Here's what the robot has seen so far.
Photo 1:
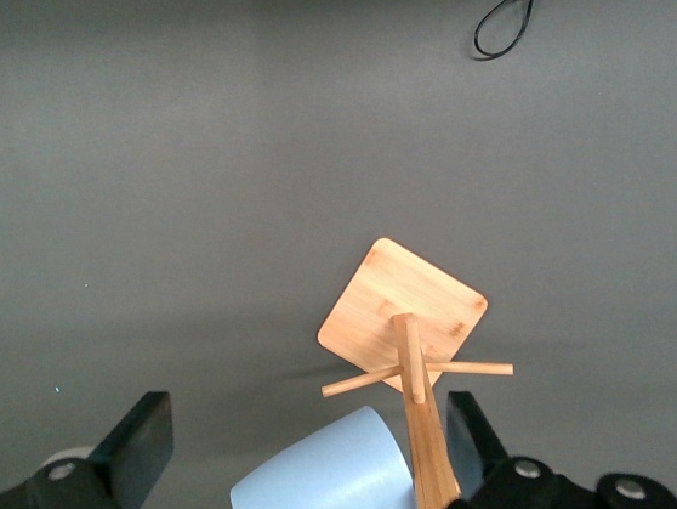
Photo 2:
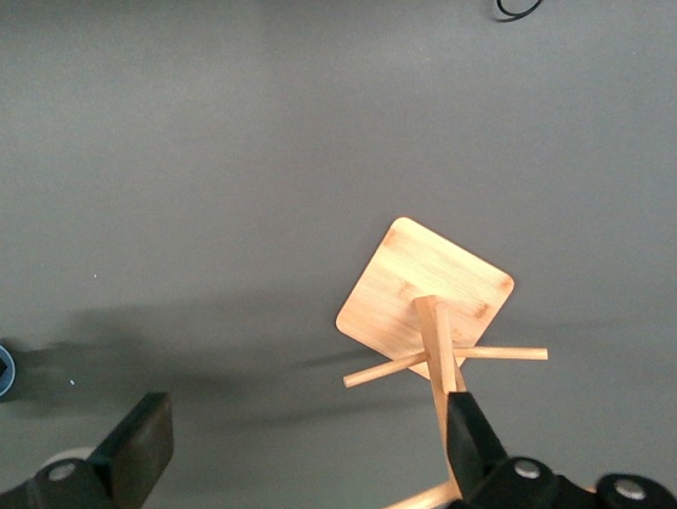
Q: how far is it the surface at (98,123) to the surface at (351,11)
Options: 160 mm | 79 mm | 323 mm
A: 323 mm
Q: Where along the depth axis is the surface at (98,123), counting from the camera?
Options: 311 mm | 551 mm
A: 551 mm
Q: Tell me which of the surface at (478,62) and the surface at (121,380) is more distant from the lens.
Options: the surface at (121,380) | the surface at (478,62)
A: the surface at (121,380)
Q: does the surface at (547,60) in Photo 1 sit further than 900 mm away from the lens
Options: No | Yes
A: No
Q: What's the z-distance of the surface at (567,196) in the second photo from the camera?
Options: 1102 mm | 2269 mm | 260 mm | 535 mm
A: 535 mm
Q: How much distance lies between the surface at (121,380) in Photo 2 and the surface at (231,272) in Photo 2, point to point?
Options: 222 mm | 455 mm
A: 222 mm
